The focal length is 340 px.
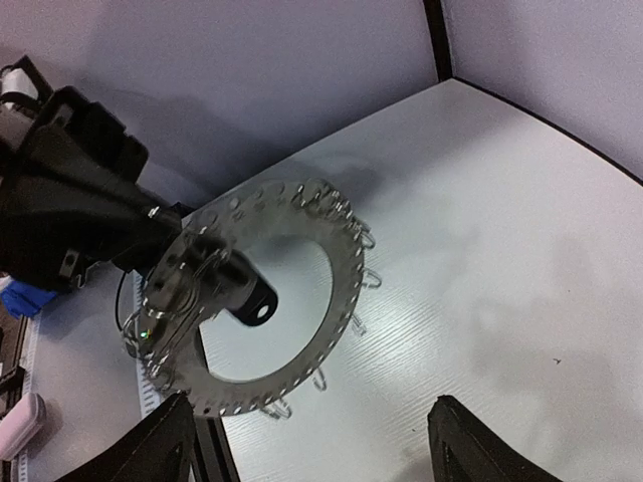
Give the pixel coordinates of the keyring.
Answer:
(337,302)

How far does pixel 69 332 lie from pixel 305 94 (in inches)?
28.11

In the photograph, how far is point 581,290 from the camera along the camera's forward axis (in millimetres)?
319

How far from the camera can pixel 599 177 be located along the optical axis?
15.69 inches

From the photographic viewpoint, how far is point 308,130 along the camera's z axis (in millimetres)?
743

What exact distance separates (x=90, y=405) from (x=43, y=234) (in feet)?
1.596

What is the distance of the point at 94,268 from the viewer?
69.6 cm

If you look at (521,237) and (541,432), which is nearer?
(541,432)

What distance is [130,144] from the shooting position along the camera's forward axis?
17.2 centimetres

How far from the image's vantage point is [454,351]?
1.115 feet

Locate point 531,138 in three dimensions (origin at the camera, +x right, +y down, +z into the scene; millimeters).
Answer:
(382, -182, 498)

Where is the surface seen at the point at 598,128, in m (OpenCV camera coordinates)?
(0.491, -0.197, 0.428)

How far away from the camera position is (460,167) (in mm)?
511

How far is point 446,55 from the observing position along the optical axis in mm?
716

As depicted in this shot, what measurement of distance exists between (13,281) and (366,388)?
79.8cm

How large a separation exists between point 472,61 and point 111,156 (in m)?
0.769

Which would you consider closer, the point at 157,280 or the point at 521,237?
the point at 157,280

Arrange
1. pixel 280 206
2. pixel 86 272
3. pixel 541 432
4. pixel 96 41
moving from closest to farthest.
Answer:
pixel 280 206
pixel 541 432
pixel 96 41
pixel 86 272
